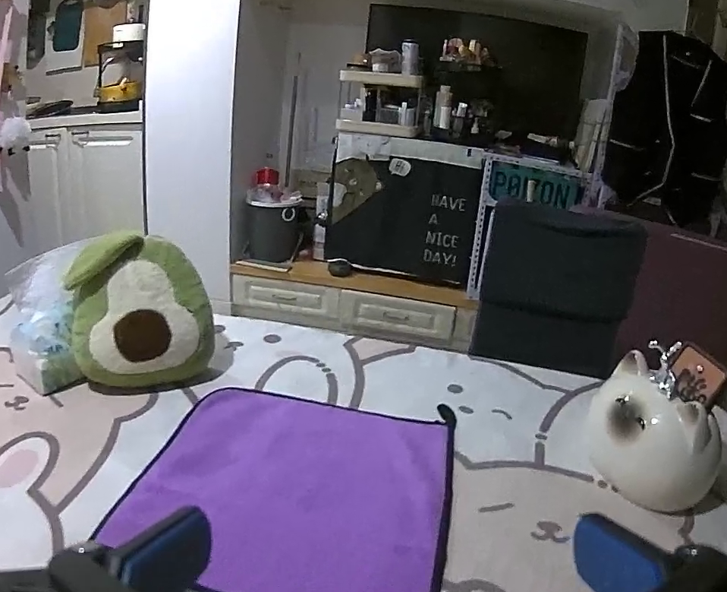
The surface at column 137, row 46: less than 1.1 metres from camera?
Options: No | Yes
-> No
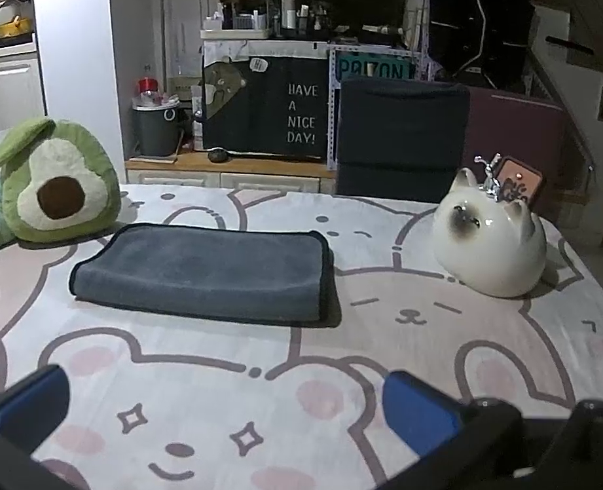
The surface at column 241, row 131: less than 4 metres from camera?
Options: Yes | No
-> Yes
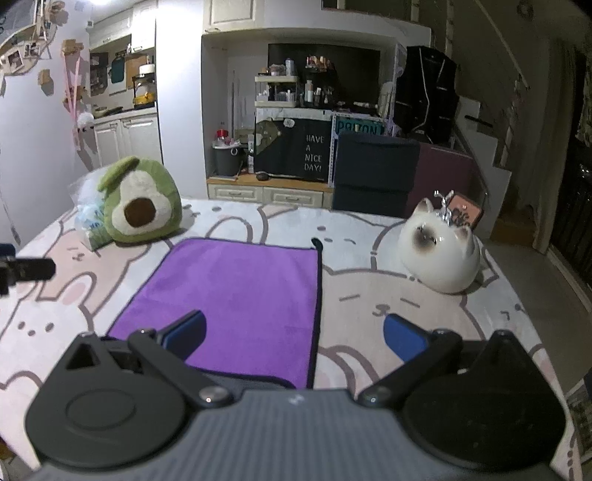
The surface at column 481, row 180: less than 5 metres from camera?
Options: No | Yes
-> Yes
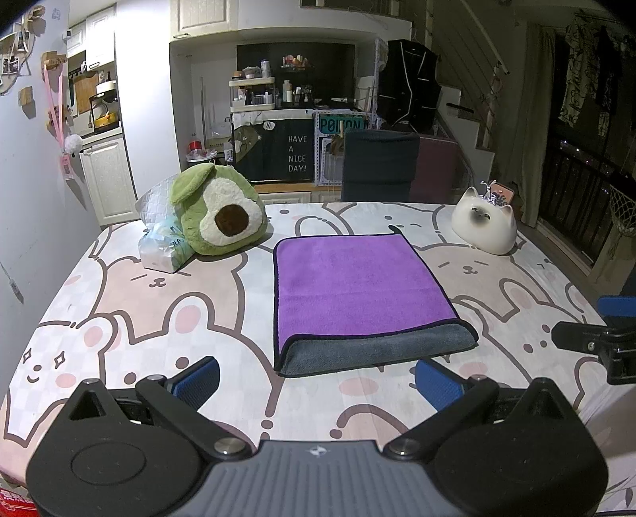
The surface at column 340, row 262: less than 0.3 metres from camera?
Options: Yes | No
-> No
